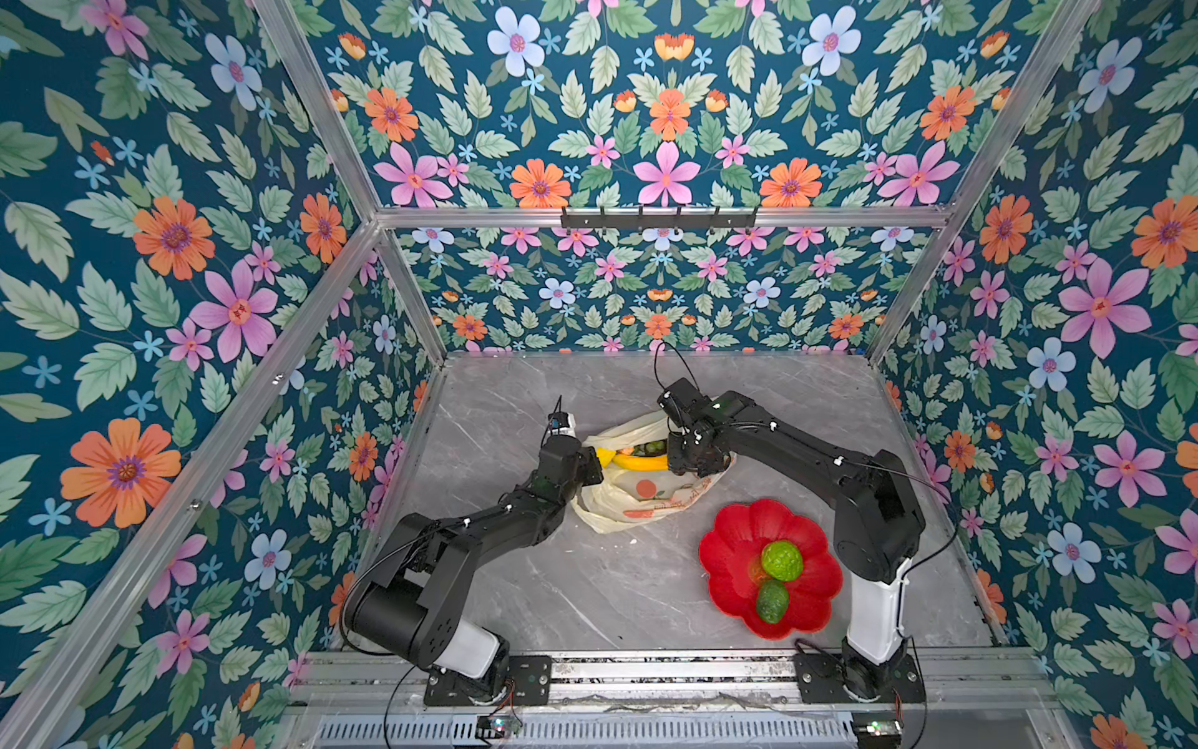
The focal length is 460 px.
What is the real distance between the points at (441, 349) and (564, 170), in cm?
61.6
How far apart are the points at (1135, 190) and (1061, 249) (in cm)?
11.8
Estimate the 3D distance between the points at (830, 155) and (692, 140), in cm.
26.5
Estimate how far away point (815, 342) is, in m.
1.25
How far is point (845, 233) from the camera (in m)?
1.00
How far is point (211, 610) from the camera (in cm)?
61.8
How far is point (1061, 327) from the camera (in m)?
0.73
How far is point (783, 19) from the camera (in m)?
0.71
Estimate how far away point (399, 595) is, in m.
0.46
